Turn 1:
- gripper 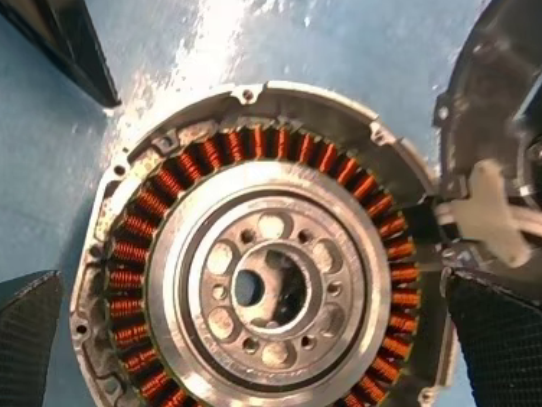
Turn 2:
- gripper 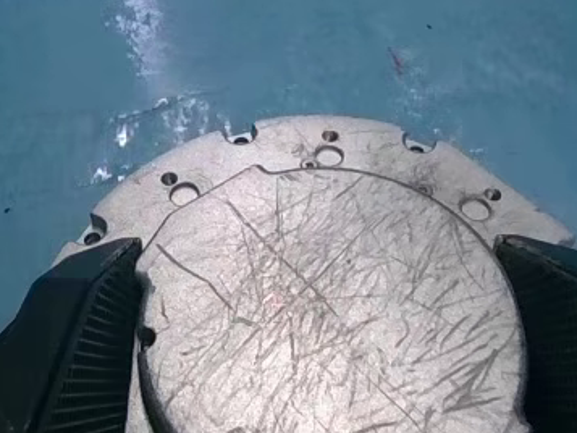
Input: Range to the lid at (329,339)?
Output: Around 90 mm.
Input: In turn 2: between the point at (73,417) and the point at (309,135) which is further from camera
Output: The point at (309,135).
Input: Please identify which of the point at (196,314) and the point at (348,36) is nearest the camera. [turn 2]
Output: The point at (196,314).
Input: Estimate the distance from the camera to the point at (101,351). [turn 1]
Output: Around 129 mm.
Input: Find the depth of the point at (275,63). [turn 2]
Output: Around 191 mm.
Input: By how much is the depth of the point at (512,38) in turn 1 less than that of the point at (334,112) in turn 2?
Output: 58 mm.
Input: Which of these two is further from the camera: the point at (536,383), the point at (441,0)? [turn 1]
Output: The point at (441,0).
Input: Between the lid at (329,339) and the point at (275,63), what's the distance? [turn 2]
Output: Around 120 mm.
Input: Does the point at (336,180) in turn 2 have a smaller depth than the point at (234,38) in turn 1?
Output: Yes.
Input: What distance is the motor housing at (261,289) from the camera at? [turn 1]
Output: Around 147 mm.
